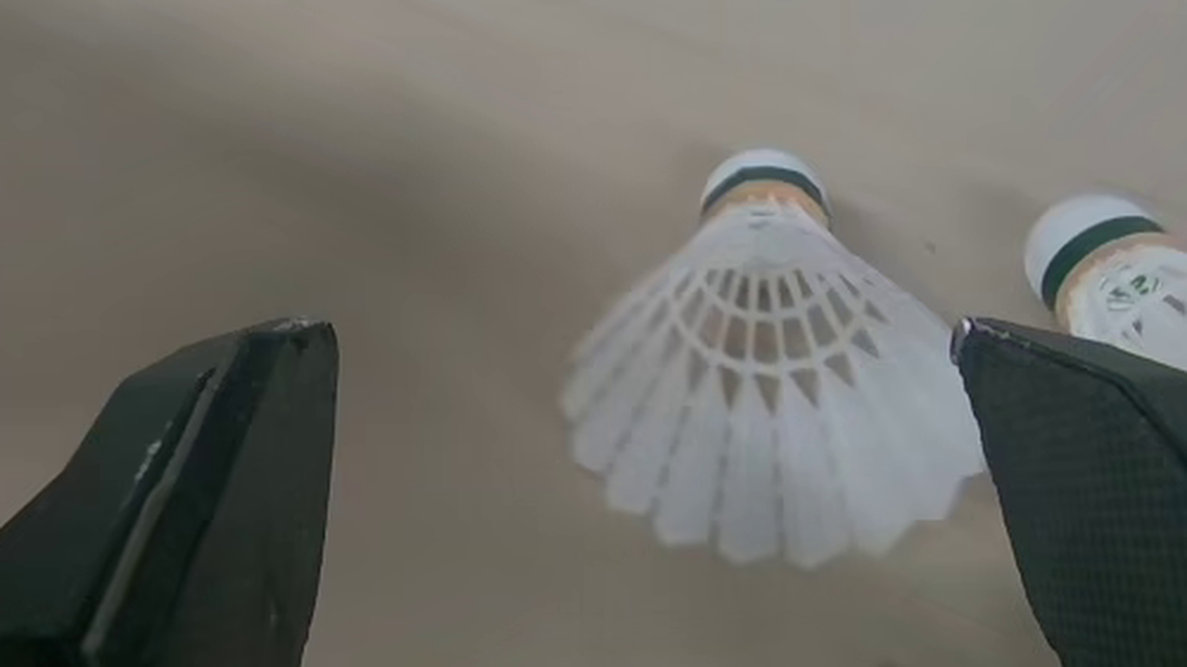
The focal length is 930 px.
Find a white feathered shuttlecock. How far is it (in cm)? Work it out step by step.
Pixel: (763, 402)
Endpoints: (655, 273), (889, 544)
Size in the image = √((889 − 655)² + (544 − 273)²) = 358 px
Physical size ≈ 6.7 cm
Distance = focal length × physical size ÷ size in the image = 930 × 6.7 ÷ 358 = 17.4 cm
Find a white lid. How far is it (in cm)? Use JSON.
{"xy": [1081, 212], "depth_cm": 18.9}
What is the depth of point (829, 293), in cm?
18.3
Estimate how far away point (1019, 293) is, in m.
0.186
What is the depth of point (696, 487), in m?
0.157
